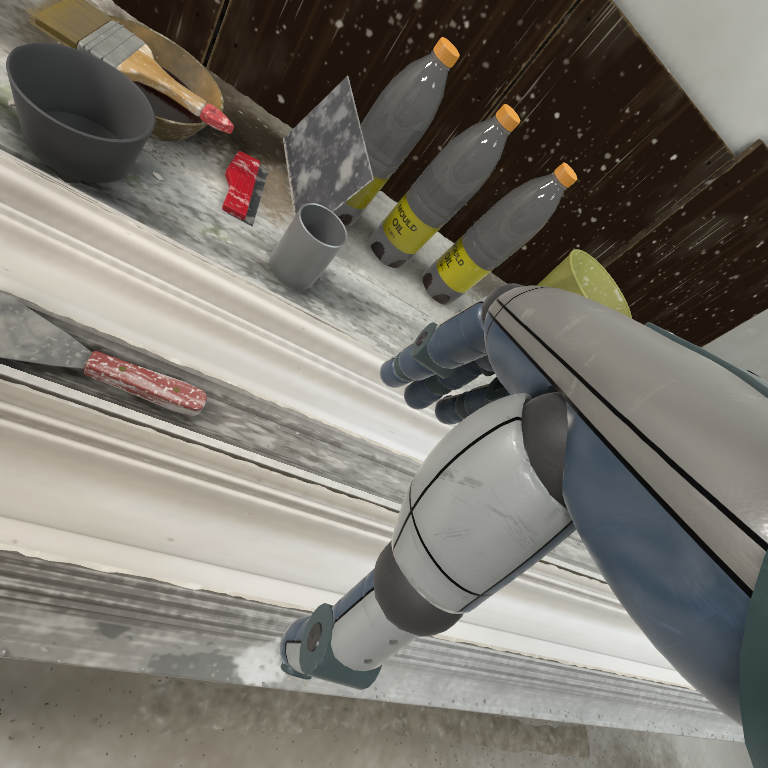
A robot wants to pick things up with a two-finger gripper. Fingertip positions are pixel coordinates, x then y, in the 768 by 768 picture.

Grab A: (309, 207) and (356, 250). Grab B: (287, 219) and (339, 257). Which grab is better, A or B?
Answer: B

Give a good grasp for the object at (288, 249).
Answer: [[286, 218], [339, 260]]

